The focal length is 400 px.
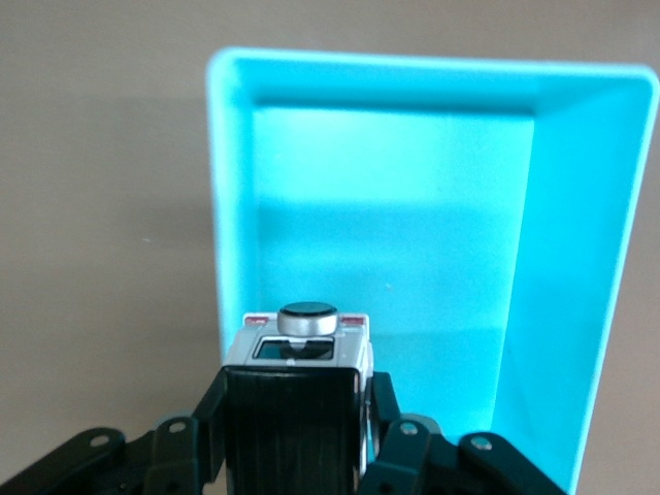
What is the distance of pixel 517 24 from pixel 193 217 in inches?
11.24

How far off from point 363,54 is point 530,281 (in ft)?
0.72

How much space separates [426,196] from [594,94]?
128mm

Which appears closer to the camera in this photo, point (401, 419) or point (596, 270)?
point (401, 419)

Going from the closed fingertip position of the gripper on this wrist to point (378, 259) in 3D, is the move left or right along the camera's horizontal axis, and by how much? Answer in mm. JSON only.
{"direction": "right", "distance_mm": 49}

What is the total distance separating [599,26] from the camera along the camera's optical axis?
0.30 meters

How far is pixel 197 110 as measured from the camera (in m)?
0.29

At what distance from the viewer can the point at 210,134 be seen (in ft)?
0.97

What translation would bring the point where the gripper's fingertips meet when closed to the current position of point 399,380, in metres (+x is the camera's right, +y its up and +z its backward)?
(0.072, -0.059, -0.199)

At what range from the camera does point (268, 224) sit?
0.32 metres

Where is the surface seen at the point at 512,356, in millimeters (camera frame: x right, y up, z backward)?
(157, -94, -348)

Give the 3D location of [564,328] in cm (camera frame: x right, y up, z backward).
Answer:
(16.5, -5.6, -28.2)

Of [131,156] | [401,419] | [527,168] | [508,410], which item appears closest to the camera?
[401,419]

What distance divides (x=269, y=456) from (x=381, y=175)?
232 mm

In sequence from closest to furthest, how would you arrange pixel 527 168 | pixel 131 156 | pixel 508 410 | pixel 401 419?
pixel 401 419, pixel 131 156, pixel 527 168, pixel 508 410

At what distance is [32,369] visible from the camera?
0.33 meters

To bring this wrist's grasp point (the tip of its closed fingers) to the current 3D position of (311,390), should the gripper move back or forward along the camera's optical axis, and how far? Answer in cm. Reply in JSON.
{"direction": "back", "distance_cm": 3.9}

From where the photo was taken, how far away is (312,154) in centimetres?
30.5

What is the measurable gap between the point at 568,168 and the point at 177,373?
34.6 centimetres

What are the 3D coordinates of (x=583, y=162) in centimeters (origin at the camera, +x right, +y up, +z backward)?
(16.6, 5.8, -26.2)

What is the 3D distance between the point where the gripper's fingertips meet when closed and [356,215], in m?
0.18

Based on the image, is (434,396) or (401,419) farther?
(434,396)

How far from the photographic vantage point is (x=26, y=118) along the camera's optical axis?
11.12 inches

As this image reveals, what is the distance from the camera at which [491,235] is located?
0.34m

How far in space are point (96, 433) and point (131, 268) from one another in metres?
0.23

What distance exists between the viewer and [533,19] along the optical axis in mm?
296

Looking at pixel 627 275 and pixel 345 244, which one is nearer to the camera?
pixel 345 244
